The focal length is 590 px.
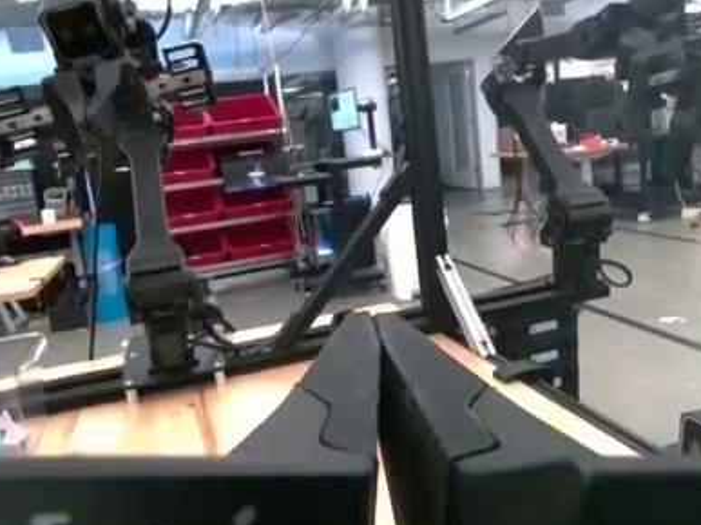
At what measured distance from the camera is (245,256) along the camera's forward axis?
4197 mm

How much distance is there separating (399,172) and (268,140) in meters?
3.45

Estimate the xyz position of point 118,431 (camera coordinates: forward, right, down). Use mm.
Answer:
(620, -249, 181)

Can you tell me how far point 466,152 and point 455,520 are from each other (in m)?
5.17

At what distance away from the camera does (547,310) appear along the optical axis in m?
0.86

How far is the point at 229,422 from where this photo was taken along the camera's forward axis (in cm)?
61.9

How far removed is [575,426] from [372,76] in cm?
458.4

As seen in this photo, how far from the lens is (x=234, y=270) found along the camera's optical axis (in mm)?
4195

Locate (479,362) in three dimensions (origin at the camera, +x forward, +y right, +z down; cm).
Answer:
(70.4, 15.1, 11.8)

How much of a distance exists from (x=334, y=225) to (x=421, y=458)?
12.716 ft

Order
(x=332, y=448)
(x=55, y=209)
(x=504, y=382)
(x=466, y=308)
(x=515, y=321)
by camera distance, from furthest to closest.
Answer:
1. (x=55, y=209)
2. (x=515, y=321)
3. (x=466, y=308)
4. (x=504, y=382)
5. (x=332, y=448)

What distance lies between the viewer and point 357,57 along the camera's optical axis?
15.622 ft

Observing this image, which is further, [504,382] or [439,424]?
[504,382]

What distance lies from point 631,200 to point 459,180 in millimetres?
1403

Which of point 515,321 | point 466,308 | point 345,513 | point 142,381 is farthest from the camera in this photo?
point 515,321

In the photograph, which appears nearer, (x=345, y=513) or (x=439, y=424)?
(x=345, y=513)

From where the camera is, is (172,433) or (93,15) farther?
(172,433)

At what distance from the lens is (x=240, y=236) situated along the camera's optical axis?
4.20 m

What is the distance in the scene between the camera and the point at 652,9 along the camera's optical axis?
67.3 centimetres

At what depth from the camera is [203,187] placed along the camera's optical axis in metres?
4.01

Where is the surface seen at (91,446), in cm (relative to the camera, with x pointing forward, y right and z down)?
(59.4, -26.6, 18.9)

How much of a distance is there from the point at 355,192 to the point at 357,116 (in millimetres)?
659

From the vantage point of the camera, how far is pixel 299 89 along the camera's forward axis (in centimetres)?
458.9
